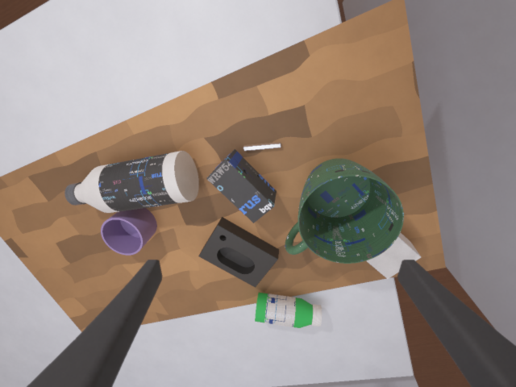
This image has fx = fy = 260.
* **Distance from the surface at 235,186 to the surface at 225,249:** 12.8 cm
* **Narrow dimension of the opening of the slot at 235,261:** 3.2 cm
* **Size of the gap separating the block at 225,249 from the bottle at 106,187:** 4.9 cm
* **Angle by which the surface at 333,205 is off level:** 0 degrees
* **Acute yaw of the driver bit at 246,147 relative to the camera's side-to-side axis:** 7 degrees
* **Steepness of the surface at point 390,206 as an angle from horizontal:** 85 degrees
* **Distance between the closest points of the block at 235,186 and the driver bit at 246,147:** 0.8 cm
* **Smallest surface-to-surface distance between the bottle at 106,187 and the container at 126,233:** 0.6 cm
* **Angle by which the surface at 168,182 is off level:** 9 degrees
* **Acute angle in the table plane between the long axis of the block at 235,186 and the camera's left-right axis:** 45 degrees
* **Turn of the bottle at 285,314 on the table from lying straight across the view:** 3 degrees
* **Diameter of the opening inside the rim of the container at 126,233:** 5.6 cm
